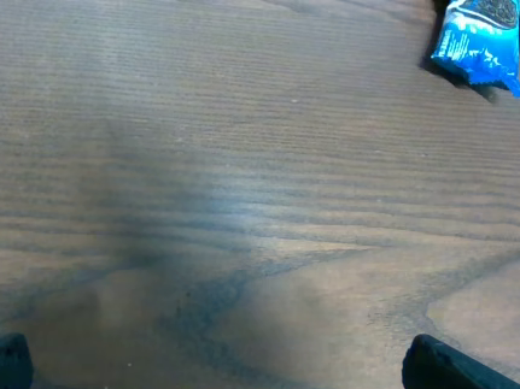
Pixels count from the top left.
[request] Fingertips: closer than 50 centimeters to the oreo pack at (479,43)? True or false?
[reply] True
